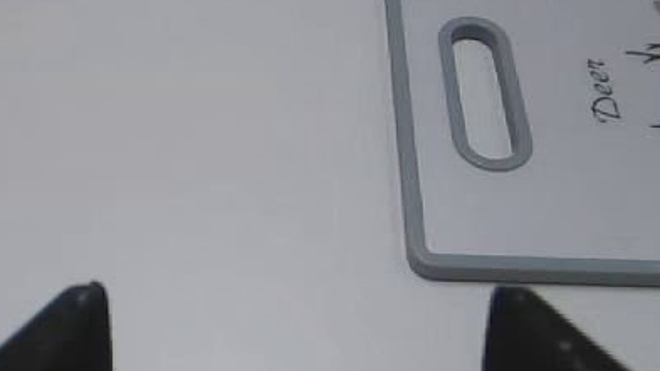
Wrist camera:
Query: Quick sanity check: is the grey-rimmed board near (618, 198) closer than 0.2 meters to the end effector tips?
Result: No.
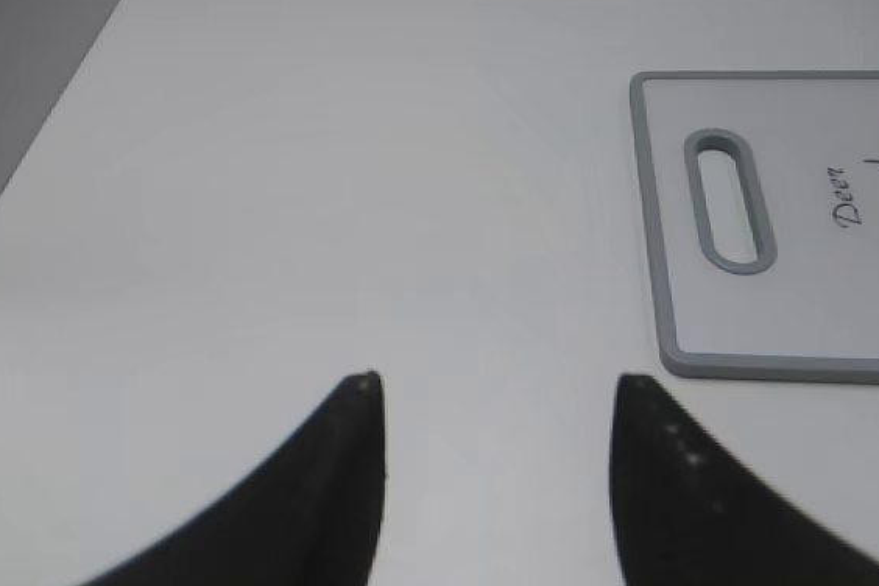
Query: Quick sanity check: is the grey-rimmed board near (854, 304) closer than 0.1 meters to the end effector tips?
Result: No.
